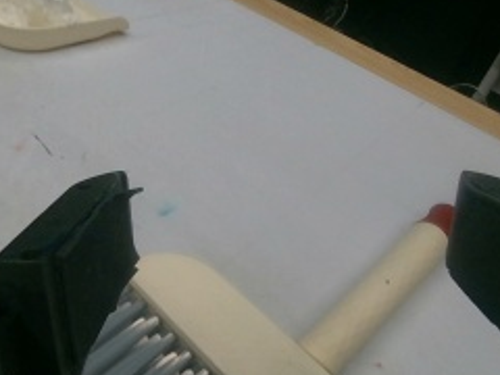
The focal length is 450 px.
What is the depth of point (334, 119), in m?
0.353
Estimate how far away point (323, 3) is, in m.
1.823
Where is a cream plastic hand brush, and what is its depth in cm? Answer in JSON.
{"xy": [196, 369], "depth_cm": 17.1}
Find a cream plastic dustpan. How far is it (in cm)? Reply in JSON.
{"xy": [30, 15], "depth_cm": 33.9}
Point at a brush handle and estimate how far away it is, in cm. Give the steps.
Position in the image: (334, 340)
Opposite edges: (371, 271), (401, 300)
Size in pixels = √((401 − 371)² + (300 − 271)²) = 42 px
True size ≈ 1.9 cm
Distance = focal length × true size / size in pixels = 450 × 1.9 / 42 = 20.4 cm
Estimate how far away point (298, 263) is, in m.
0.238
